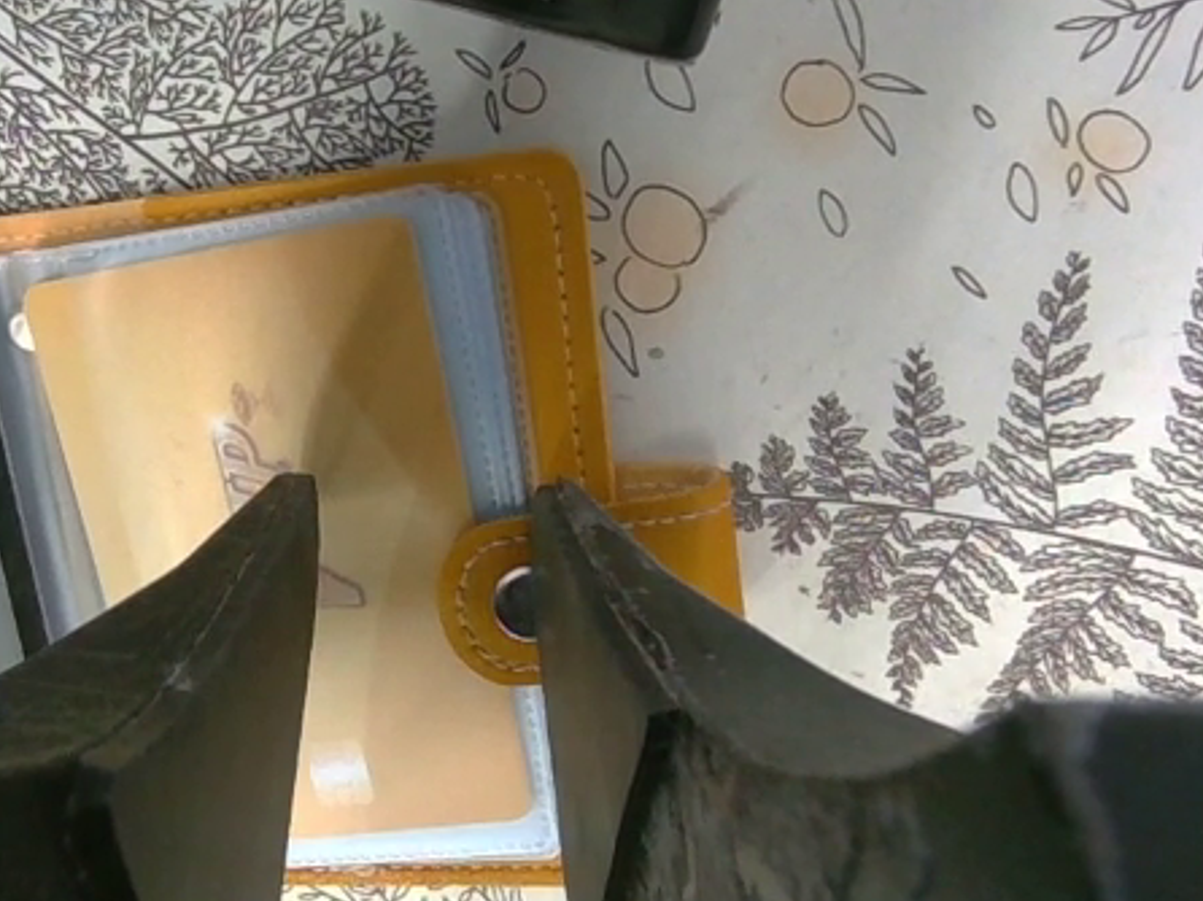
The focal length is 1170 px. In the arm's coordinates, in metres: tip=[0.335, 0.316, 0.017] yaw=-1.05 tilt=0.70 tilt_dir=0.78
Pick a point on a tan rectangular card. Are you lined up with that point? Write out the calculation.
Tan rectangular card: pixel (238, 362)
Spot straight below the gripper: (431, 493)
Error right in the image ≈ -0.026 m
Error up in the image ≈ 0.016 m
Image right, in the arm's axes = (cos(yaw), sin(yaw)) = (cos(-1.05), sin(-1.05)) = (0.498, -0.867)
Image up, in the arm's axes = (-sin(yaw), cos(yaw)) = (0.867, 0.498)
Move = error right × image right + error up × image up = -0.026 × (0.498, -0.867) + 0.016 × (0.867, 0.498) = (0.001, 0.031) m
Target = tip + move = (0.335, 0.316) + (0.001, 0.031) = (0.336, 0.347) m
Distance to move = √(0.001² + 0.031²) = 0.031 m
Lined up (within 0.02 m)? 0.031 ≥ 0.02, so no
